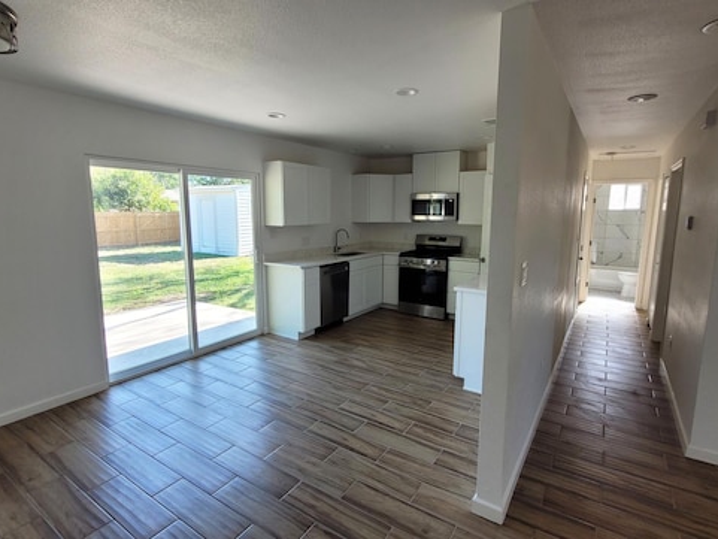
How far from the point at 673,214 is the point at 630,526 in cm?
355

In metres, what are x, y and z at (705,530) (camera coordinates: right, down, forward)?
(1.70, 1.28, 1.86)

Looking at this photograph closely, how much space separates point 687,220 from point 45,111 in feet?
16.6

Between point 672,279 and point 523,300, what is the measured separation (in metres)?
2.65

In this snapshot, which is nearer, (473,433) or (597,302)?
(473,433)

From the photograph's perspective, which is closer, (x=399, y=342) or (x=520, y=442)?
(x=520, y=442)

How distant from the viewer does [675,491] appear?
2133mm

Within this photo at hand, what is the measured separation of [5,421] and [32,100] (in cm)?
234

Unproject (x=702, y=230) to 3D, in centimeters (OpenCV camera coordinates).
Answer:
(236, -27, 262)

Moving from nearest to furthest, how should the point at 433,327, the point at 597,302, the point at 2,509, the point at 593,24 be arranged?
the point at 593,24, the point at 2,509, the point at 433,327, the point at 597,302

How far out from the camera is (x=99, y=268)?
3463 millimetres

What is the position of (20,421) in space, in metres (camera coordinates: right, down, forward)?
(-2.49, 1.12, 3.00)

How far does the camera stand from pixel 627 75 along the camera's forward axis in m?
2.43

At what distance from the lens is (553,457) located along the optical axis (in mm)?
2467

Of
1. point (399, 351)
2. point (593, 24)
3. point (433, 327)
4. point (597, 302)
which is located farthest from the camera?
point (597, 302)

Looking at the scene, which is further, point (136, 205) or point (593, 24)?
point (136, 205)

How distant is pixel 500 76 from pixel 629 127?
3065mm

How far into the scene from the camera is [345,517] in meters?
2.03

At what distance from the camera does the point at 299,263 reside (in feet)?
16.3

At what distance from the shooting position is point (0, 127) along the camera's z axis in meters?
2.81

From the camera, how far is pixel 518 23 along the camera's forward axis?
167 cm

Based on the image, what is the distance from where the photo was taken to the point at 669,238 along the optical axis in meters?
4.20

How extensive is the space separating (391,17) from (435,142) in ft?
11.3
